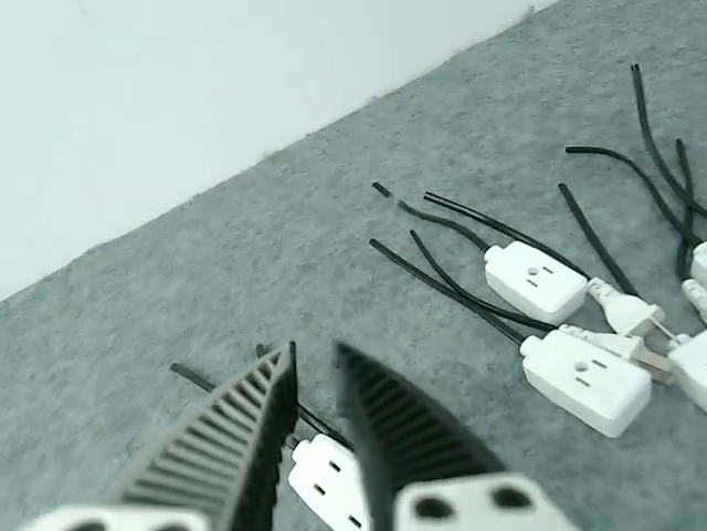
Input: between point 467,194 and point 612,476 which is further from camera
A: point 612,476 B: point 467,194
Output: B
Input: Could you estimate how far the socket at 323,482 is from the camera?
A: 146 cm B: 23 cm C: 42 cm D: 79 cm
Output: B
Input: From where this photo was taken, how far away is point 146,102?
A: 28 cm B: 42 cm C: 64 cm
Output: B
Input: Can you tell how far point 472,208 is from the camera?
A: 58 cm B: 95 cm C: 157 cm D: 35 cm
Output: D
Input: Say which is more distant from the camera: point 31,21 or point 525,95.
A: point 31,21 B: point 525,95
Output: B
